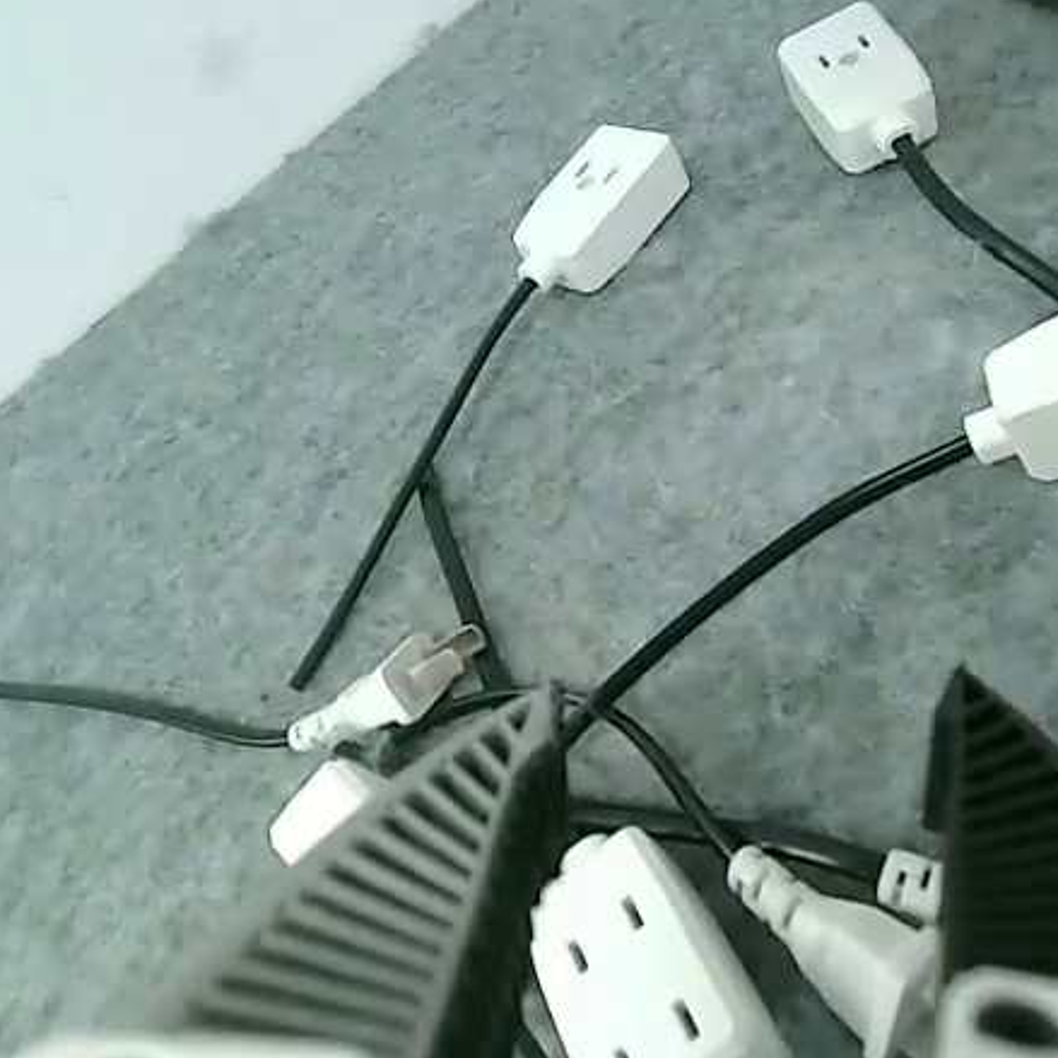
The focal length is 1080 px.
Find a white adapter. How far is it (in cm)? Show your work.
Location: (618, 189)
Edge pixels: (537, 281), (664, 136)
Size in pixels = √((664 - 537)² + (281 - 136)²) = 193 px
Physical size ≈ 5.5 cm
Distance = focal length × physical size / size in pixels = 1080 × 5.5 / 193 = 30.8 cm
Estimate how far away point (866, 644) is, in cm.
22.2
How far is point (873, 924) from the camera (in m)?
0.178
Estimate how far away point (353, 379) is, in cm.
33.9
